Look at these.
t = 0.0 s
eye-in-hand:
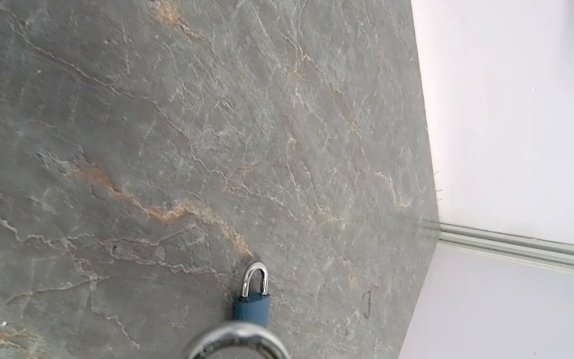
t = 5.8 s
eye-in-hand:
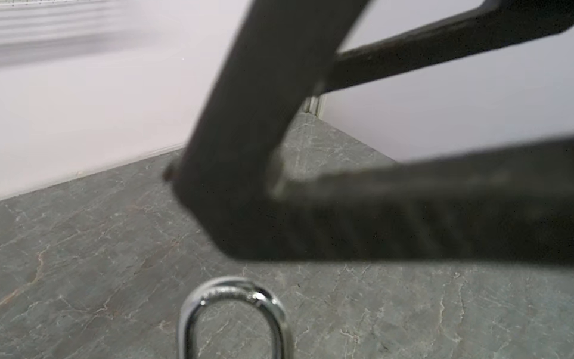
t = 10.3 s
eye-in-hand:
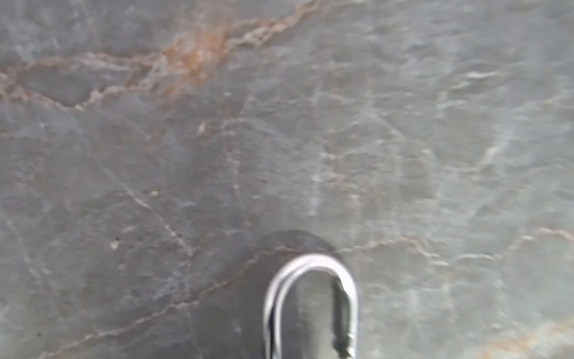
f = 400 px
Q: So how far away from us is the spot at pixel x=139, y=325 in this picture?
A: About 96 mm
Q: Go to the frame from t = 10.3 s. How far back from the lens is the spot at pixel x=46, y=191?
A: About 88 mm
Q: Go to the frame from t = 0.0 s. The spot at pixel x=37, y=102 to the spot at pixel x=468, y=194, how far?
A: About 804 mm
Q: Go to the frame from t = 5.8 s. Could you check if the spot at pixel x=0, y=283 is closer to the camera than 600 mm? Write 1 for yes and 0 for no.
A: 1
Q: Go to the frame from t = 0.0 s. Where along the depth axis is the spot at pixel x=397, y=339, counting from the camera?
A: About 728 mm
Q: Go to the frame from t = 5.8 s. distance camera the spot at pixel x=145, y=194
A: About 588 mm
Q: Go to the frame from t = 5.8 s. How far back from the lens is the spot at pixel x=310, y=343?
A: About 425 mm
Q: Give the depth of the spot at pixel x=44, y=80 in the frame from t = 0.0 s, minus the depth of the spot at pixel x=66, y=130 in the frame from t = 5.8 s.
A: -409 mm
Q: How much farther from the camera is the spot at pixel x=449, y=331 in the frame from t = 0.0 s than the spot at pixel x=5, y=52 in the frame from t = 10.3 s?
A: 701 mm
